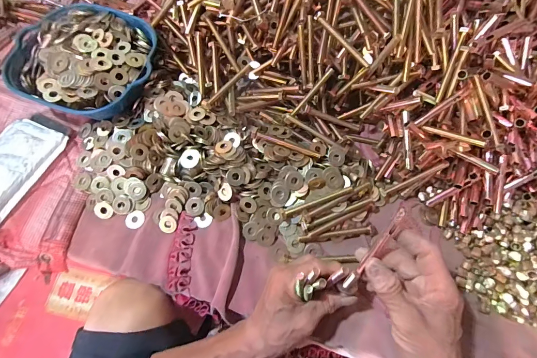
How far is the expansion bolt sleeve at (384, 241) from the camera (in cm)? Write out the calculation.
Edge pixels: (406, 211), (359, 275)
Actual span: about 8.3 cm
Apparent span = sqrt((406 - 359)^2 + (275 - 211)^2) = 79 px
Focal length: about 310 px
Distance = focal length * actual span / apparent span = 310 * 8.3 / 79 = 32.6 cm
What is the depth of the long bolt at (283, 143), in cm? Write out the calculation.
Edge pixels: (252, 133), (321, 157)
Actual span: about 10.6 cm
Apparent span = sqrt((321 - 252)^2 + (157 - 133)^2) = 73 px
Distance = focal length * actual span / apparent span = 310 * 10.6 / 73 = 45.0 cm
